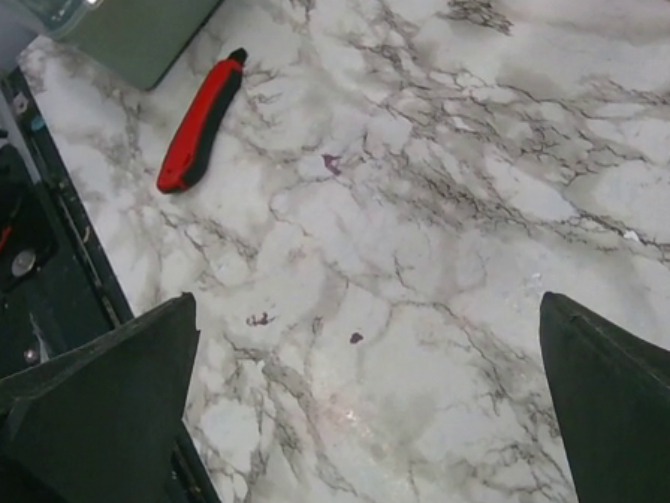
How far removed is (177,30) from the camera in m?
0.60

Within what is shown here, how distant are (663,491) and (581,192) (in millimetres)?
313

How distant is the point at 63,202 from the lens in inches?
24.57

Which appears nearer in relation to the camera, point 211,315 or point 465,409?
point 465,409

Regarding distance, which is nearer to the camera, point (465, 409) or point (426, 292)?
point (465, 409)

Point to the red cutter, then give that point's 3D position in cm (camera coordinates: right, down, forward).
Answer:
[201, 122], at (-11.9, -11.6, 53.5)

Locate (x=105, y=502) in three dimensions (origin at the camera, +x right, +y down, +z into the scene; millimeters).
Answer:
(-40, 44, 107)

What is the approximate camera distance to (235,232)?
0.49m

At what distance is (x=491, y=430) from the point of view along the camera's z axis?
336 millimetres

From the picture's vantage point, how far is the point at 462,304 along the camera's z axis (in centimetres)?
37.3

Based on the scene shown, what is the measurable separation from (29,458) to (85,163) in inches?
23.39

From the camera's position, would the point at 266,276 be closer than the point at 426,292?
No

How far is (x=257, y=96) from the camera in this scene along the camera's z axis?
54.3 cm

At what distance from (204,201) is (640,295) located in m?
0.36

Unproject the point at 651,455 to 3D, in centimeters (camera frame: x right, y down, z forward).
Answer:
(4.6, 3.0, 8.2)

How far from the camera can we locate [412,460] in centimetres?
35.2

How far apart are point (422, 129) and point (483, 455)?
23.6 cm

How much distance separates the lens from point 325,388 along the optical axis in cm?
39.8
